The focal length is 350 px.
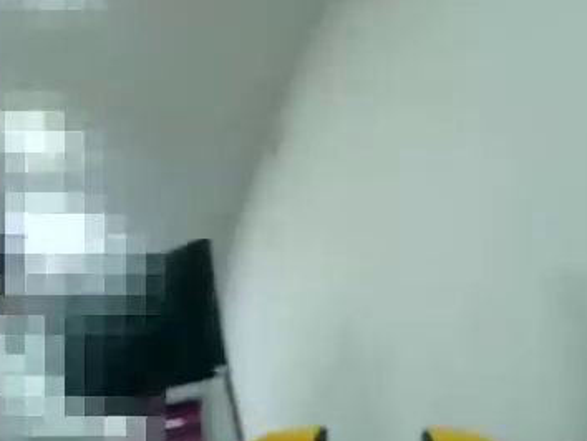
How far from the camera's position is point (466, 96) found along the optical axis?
2.071 feet

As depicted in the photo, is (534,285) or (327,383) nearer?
(534,285)

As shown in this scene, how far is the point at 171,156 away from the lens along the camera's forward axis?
6.159ft

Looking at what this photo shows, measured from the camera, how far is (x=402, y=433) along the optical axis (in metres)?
0.72

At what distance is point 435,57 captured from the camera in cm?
72.4

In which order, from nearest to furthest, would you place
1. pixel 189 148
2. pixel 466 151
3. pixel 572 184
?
pixel 572 184, pixel 466 151, pixel 189 148

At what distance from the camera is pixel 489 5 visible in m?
0.57

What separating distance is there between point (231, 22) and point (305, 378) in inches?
60.80

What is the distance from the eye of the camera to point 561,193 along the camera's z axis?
432mm

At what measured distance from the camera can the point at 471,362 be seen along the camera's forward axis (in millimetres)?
568

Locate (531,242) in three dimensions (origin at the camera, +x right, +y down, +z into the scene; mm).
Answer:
(386, 28, 479)

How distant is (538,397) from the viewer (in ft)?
1.38

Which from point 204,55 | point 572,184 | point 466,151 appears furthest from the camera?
point 204,55

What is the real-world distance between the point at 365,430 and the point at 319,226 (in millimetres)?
672

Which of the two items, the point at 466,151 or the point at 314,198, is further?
the point at 314,198

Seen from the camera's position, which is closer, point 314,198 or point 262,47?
point 314,198

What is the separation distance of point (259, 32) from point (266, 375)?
1635 mm

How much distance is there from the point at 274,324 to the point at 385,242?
0.85m

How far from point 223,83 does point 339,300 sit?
1197 millimetres

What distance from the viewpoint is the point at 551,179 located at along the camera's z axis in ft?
1.48

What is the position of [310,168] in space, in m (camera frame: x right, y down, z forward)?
(0.059, -0.190, 1.272)

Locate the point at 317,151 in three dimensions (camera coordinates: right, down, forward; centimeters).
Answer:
(7.9, -24.5, 123.7)

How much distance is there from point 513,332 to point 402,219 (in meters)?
0.38
